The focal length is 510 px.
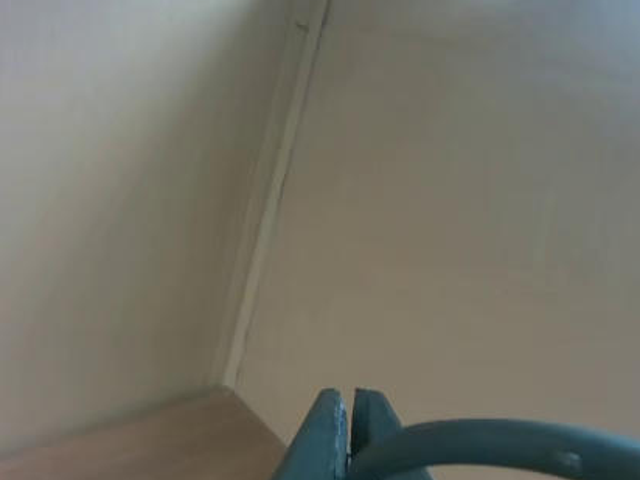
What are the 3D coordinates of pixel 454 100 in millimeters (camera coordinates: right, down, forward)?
(160, -166, 586)

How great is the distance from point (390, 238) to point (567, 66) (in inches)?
11.57

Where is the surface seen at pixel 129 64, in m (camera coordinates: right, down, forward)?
(-0.230, -0.213, 0.620)

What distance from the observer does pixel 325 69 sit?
735mm

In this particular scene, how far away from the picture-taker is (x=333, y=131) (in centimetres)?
73.1

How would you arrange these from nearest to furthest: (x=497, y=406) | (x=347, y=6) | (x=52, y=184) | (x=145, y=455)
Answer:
(x=497, y=406)
(x=52, y=184)
(x=347, y=6)
(x=145, y=455)

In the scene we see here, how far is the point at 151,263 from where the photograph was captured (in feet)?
2.482

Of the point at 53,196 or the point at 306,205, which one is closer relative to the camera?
the point at 53,196

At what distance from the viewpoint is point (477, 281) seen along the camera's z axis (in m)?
0.579

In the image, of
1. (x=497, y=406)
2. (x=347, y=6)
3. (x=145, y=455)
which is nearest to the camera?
(x=497, y=406)

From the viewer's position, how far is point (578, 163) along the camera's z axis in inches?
19.23

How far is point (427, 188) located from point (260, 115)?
0.308 metres

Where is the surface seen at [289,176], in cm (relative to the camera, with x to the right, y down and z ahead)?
(-4.7, -10.1, 80.4)

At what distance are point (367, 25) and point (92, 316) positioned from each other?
553mm

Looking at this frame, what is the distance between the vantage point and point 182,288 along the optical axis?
812 millimetres

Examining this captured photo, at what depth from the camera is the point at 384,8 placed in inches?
25.60

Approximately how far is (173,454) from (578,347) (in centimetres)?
60.1

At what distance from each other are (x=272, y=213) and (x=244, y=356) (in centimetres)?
27.0

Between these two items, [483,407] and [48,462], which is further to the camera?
[48,462]

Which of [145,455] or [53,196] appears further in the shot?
[145,455]

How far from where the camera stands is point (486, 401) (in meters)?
0.578

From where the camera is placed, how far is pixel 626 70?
0.452m

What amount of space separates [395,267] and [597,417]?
11.27 inches
